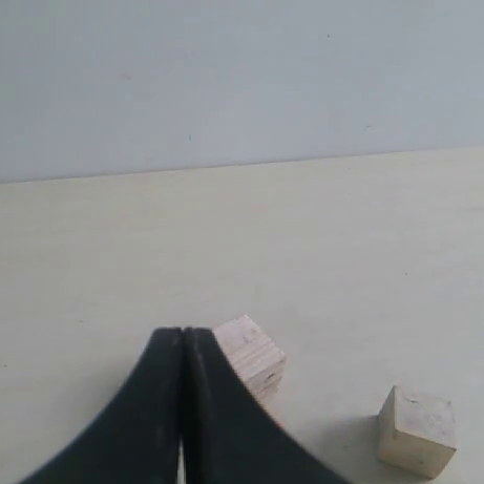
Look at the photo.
### From the small tan cube @ 418,443 to the large pale wood cube @ 257,359: what is the 3D move in camera-relative left/right, up/down and forward/back?
a) 4 in to the right, 2 in down, 1 in forward
b) 4 in to the right, 2 in up, 1 in forward
c) 4 in to the left, 2 in down, 1 in forward
d) 4 in to the left, 2 in up, 1 in forward
d) 4 in to the left, 2 in up, 1 in forward

### Considering only width, is the small tan cube @ 418,443 too wide to pass between fingers opened to 3 in?
a) No
b) Yes
a) No

